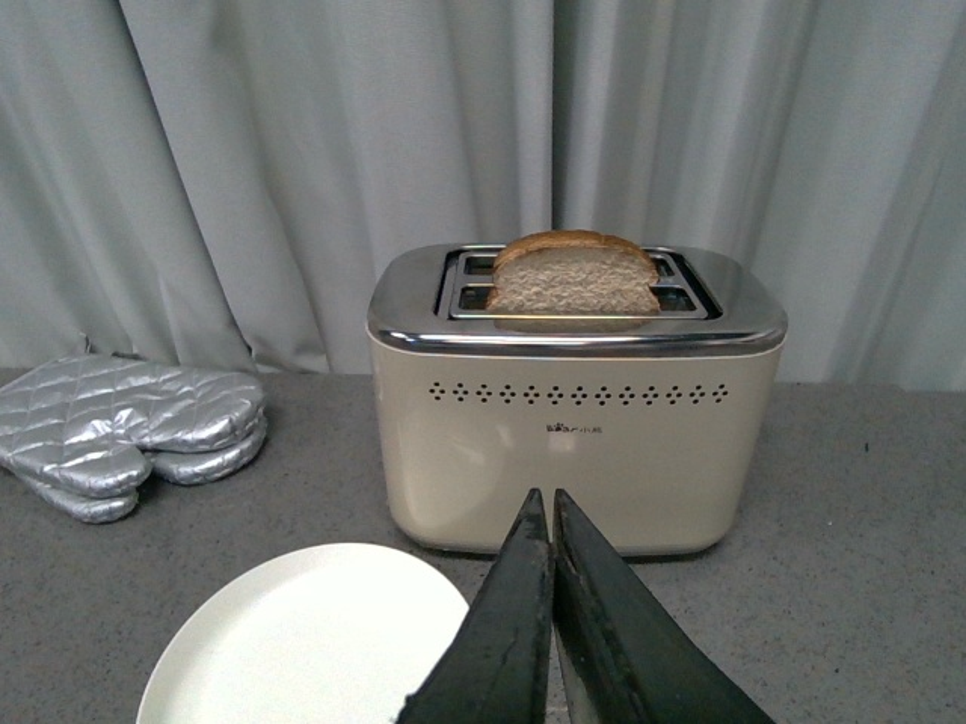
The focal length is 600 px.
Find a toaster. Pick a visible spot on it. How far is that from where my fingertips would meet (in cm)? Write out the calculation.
Where the fingertips would meet: at (530, 504), depth: about 10.0 cm
Toaster: at (631, 414), depth: about 35.1 cm
Ahead = object depth - fingertip depth = 35.1 - 10.0 = 25.1 cm
Right of the fingertips: about 7.8 cm
Down from the fingertips: about 0.4 cm
Straight-line distance = sqrt(ahead^2 + right^2 + down^2) = sqrt(25.1^2 + 7.8^2 + 0.4^2) = 26.3 cm
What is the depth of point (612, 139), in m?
0.538
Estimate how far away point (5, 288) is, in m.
0.606
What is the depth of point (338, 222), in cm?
58.6
